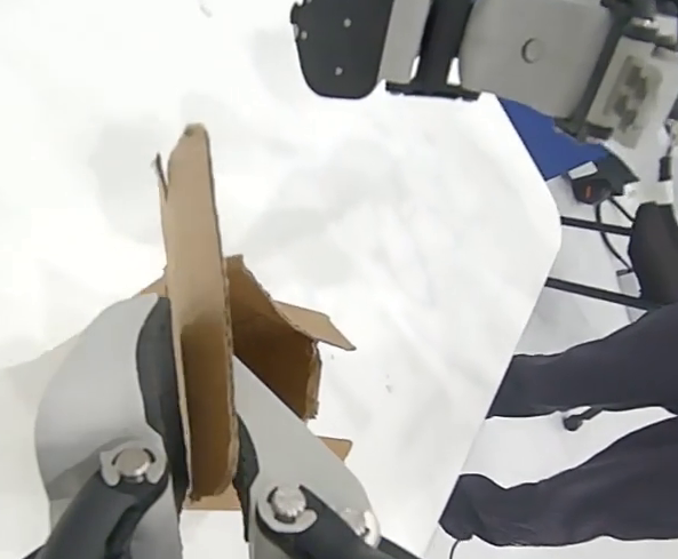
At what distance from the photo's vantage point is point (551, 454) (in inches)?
73.20

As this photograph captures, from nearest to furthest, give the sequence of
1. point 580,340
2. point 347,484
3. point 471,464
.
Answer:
point 347,484
point 471,464
point 580,340

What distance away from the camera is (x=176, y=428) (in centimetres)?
9.6

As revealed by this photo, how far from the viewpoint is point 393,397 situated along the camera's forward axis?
0.388 meters

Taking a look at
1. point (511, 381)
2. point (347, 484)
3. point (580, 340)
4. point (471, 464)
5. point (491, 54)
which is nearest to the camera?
point (347, 484)

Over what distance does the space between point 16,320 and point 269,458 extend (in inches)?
7.41

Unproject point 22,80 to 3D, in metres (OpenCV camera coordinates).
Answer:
(-0.158, -0.102, 0.263)

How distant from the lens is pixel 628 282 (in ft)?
8.582

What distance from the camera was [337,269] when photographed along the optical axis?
386 millimetres

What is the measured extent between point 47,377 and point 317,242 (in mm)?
203

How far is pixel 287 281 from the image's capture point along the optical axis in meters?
0.349

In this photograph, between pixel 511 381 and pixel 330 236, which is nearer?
pixel 330 236

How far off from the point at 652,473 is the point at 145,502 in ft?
3.390

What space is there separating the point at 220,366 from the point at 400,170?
395 mm

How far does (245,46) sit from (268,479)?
35.9 cm

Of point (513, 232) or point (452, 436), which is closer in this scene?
point (452, 436)

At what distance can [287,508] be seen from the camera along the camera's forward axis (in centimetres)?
8.2

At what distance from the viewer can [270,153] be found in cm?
37.3

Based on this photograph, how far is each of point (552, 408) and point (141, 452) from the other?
48.70 inches

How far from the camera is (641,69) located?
7.74 inches

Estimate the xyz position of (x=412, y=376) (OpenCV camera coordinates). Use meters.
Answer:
(0.053, 0.070, 0.408)

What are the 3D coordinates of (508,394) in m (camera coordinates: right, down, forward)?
(0.365, 0.253, 1.253)

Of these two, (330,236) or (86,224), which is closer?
(86,224)
